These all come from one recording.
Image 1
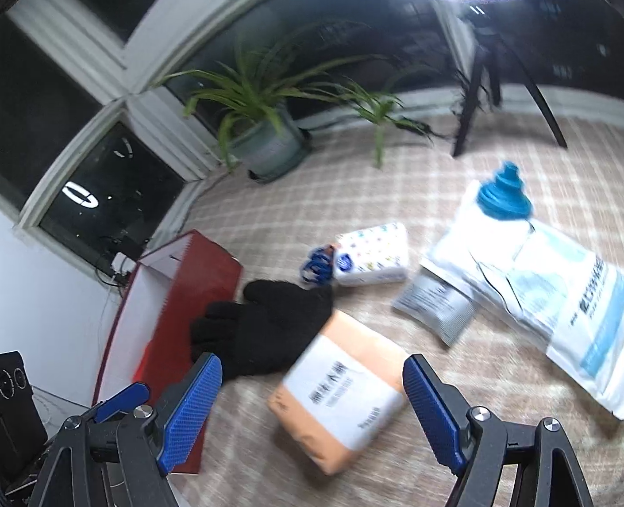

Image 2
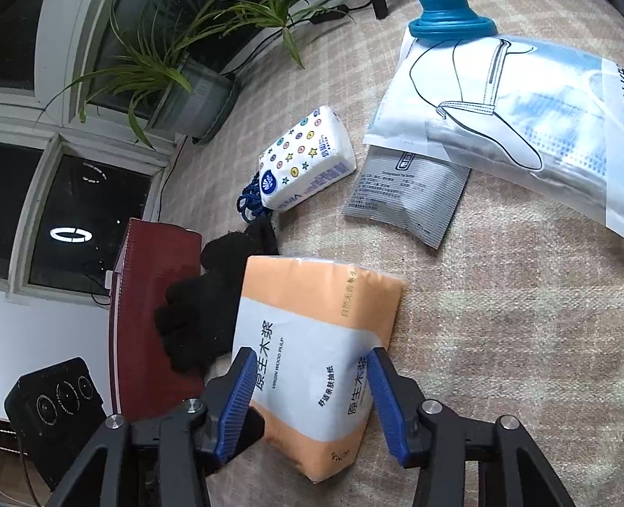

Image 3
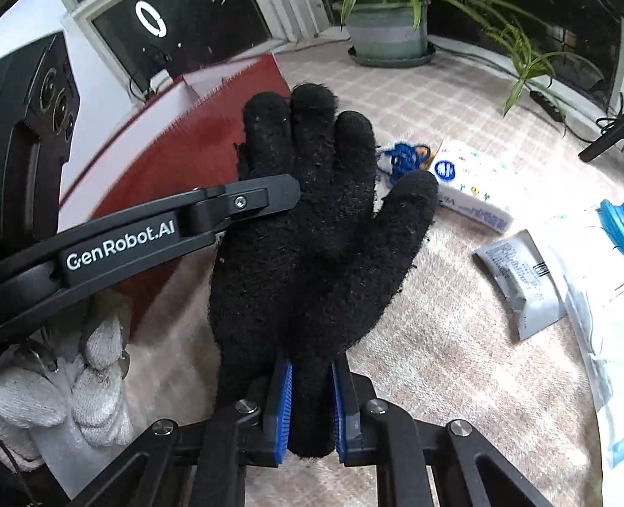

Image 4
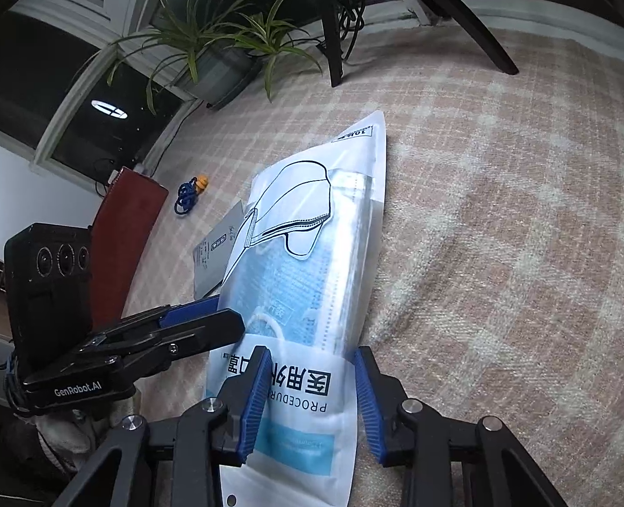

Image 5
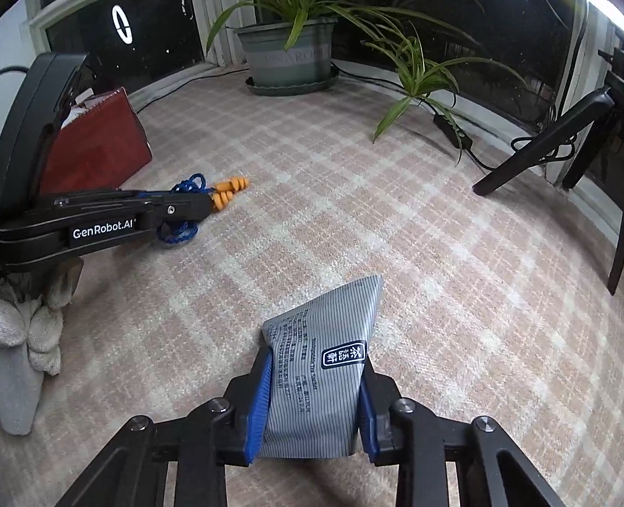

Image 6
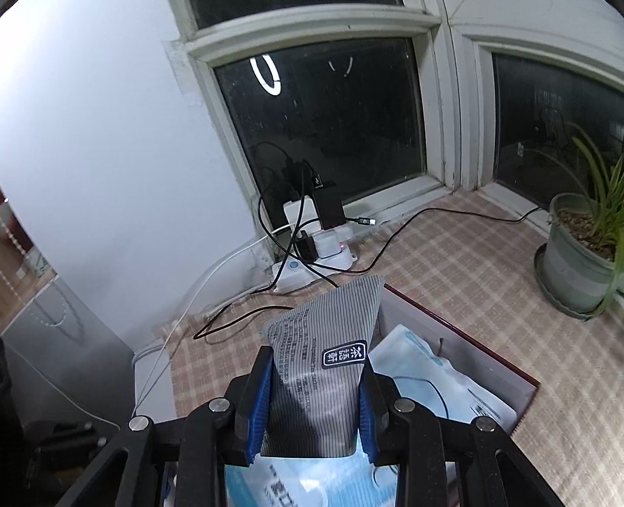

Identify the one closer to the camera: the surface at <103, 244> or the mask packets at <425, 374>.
Between the surface at <103, 244> and the mask packets at <425, 374>, the one that comes first in depth is the mask packets at <425, 374>.
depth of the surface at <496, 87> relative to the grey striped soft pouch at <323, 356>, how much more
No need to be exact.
The range offset of the surface at <496, 87> beyond the grey striped soft pouch at <323, 356> is 10 inches.
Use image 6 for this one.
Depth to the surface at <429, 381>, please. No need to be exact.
The camera is separated from the surface at <429, 381> by 6 inches.
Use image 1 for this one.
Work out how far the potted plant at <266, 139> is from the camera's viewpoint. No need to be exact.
Seen from the camera, the potted plant at <266, 139> lies at a depth of 17 inches.
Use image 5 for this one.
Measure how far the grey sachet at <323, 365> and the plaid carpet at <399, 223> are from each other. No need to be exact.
distance from the grey sachet at <323, 365> to the plaid carpet at <399, 223> is roughly 5 inches
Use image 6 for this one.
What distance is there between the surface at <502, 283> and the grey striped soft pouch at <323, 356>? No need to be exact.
The vector from the surface at <502, 283> to the grey striped soft pouch at <323, 356> has a length of 14 inches.
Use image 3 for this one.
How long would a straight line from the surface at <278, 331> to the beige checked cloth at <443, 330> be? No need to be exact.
A straight line from the surface at <278, 331> to the beige checked cloth at <443, 330> would be 4 inches long.
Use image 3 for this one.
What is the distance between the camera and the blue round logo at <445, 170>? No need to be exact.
Along the camera's viewing axis, the blue round logo at <445, 170> is 7 inches out.
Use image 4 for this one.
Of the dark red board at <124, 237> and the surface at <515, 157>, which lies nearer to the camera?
Between the dark red board at <124, 237> and the surface at <515, 157>, the one closer to the camera is the surface at <515, 157>.
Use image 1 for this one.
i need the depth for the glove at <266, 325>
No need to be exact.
Relative to the camera, the glove at <266, 325> sits at a depth of 12 inches.
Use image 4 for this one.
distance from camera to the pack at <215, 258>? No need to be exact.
The distance between the lens and the pack at <215, 258> is 9 inches.
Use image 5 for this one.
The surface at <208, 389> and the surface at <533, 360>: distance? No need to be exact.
From the surface at <208, 389> to the surface at <533, 360> it is 7 inches.
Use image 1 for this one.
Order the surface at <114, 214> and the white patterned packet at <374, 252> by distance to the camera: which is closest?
The nearer to the camera, of the surface at <114, 214> and the white patterned packet at <374, 252>, is the white patterned packet at <374, 252>.
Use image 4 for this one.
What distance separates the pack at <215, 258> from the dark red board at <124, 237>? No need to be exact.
Measured in 3D, the distance from the pack at <215, 258> to the dark red board at <124, 237> is 11 inches.
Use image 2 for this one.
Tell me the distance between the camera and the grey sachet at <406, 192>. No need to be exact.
Looking through the camera, the grey sachet at <406, 192> is about 5 inches away.
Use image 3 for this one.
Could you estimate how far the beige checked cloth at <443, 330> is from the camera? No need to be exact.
The range from the camera to the beige checked cloth at <443, 330> is 6 inches.
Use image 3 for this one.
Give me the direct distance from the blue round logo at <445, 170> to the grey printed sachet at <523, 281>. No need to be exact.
Between the blue round logo at <445, 170> and the grey printed sachet at <523, 281>, the distance is 4 inches.
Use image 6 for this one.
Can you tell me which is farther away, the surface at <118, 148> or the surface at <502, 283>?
Ranking the surface at <118, 148> and the surface at <502, 283> by depth, the farther comes out as the surface at <502, 283>.
